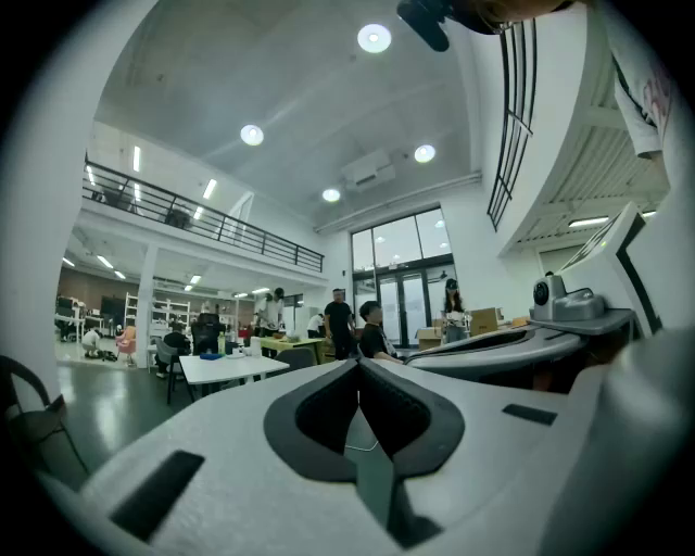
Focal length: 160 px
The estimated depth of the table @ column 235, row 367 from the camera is 0.92 m.
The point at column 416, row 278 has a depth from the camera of 5.02 m.
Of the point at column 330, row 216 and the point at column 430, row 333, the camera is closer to the point at column 430, row 333.
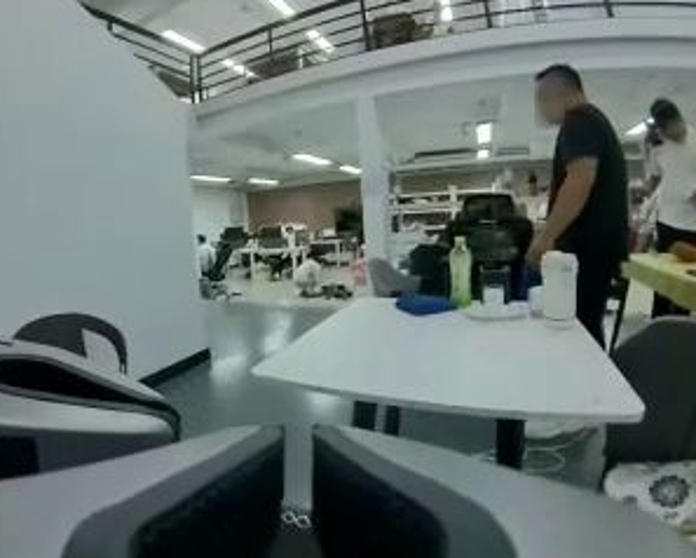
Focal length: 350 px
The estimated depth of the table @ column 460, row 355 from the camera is 0.74 m.
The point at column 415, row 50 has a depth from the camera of 3.17 m.
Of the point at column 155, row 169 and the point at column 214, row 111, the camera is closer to the point at column 155, row 169.
